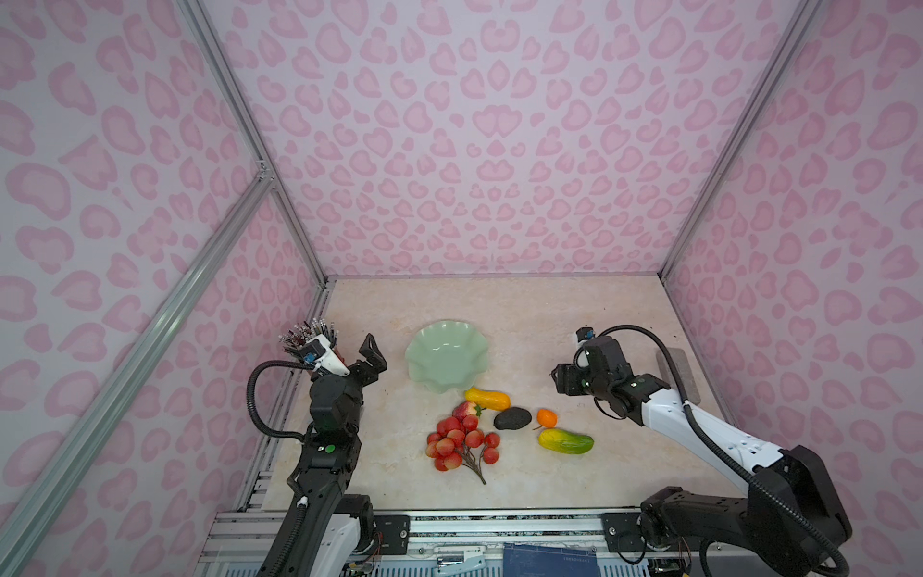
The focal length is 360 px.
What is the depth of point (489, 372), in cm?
99.6
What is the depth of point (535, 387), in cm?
95.5
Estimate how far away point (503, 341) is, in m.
1.063
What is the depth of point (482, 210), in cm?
108.2
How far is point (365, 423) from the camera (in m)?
0.913
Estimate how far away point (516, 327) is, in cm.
110.0
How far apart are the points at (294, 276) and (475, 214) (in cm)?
59.4
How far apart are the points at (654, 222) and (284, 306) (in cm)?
114.9
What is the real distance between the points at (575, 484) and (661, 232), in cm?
80.8
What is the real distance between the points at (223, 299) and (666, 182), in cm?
117.6
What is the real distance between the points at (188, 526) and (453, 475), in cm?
52.7
